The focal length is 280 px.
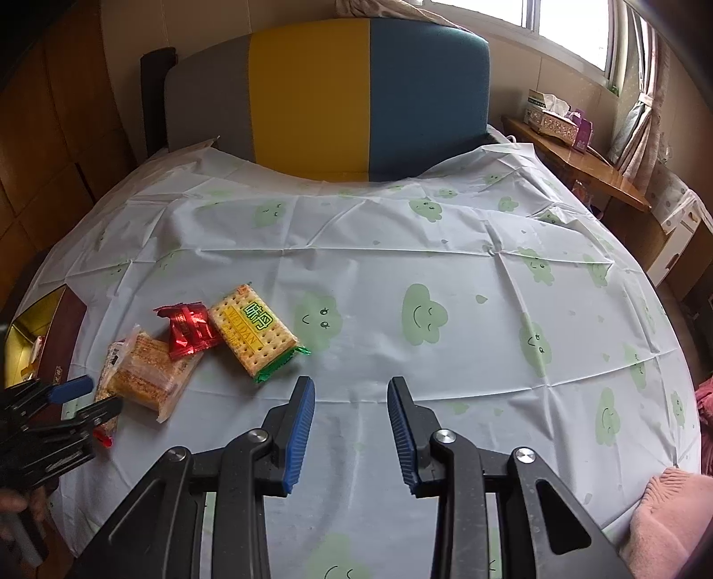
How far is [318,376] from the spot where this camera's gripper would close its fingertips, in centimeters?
9.4

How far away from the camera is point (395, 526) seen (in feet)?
0.474

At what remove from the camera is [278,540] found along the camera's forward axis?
0.450 feet

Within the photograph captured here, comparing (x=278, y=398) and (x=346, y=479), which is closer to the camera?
(x=346, y=479)

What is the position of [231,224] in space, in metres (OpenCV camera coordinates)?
(-0.162, -0.118, 0.335)

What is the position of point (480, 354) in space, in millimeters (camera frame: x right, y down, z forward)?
(117, 39, 224)

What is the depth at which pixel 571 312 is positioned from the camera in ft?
0.809

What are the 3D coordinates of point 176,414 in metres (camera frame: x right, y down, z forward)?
(-0.151, 0.090, 0.191)

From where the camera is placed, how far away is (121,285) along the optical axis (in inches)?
10.99

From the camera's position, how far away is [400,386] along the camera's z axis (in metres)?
0.105

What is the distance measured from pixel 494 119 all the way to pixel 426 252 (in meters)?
1.034

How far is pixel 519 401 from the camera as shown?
195 millimetres

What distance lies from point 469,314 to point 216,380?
0.243 metres

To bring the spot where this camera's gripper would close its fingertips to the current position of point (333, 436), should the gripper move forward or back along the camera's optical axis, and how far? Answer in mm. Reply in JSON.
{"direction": "forward", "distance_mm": 59}

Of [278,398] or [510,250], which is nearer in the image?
[278,398]

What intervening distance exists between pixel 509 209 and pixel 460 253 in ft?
0.987

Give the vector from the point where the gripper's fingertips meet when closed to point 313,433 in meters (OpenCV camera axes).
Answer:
(-0.029, 0.056, 0.061)

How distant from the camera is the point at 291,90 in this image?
0.610m

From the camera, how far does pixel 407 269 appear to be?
0.284 meters

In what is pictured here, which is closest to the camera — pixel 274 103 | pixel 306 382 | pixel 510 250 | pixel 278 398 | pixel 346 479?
pixel 306 382

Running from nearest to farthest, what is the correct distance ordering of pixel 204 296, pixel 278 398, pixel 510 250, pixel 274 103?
pixel 278 398
pixel 204 296
pixel 510 250
pixel 274 103

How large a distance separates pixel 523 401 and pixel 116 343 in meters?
0.377

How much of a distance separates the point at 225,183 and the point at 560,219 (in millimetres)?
685

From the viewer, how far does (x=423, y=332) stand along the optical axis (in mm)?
240

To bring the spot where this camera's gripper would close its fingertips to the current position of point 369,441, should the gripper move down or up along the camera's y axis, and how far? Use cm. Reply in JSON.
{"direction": "down", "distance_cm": 6.0}

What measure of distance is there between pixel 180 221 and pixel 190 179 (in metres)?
0.234

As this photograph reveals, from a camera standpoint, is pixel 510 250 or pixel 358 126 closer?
pixel 510 250
